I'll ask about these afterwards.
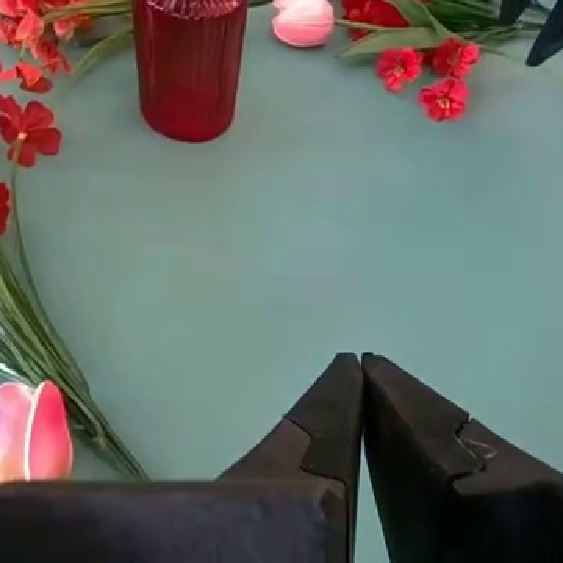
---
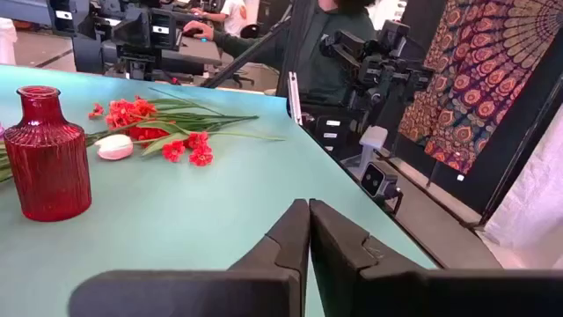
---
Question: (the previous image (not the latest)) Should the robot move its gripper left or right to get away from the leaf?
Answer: Left.

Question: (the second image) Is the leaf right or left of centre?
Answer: Left.

